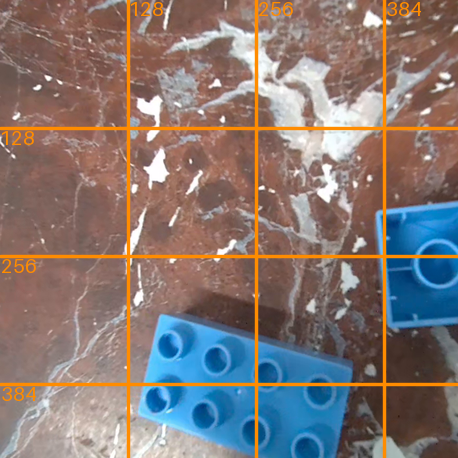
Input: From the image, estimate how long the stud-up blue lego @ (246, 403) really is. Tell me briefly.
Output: around 63 millimetres
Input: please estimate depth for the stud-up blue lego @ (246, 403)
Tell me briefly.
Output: Estimated at 136 millimetres.
